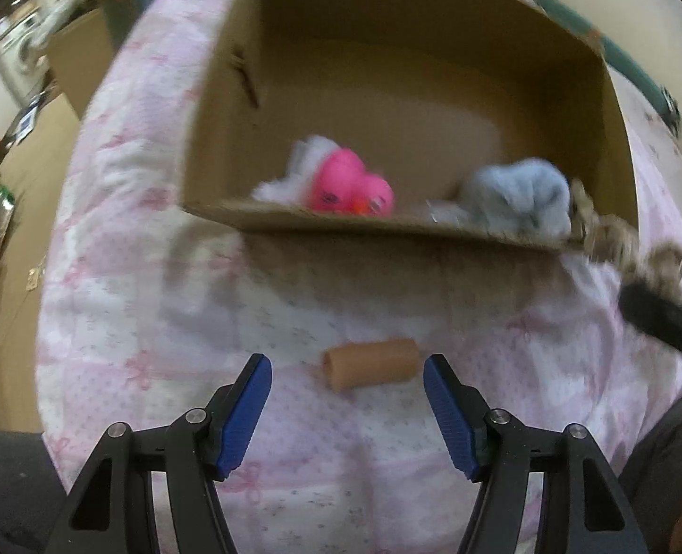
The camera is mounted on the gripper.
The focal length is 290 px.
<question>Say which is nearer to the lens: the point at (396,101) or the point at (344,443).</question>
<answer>point at (344,443)</answer>
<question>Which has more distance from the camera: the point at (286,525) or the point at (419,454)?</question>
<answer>point at (419,454)</answer>
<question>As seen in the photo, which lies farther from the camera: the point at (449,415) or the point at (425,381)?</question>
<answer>point at (425,381)</answer>
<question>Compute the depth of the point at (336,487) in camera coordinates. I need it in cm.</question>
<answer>12.2</answer>
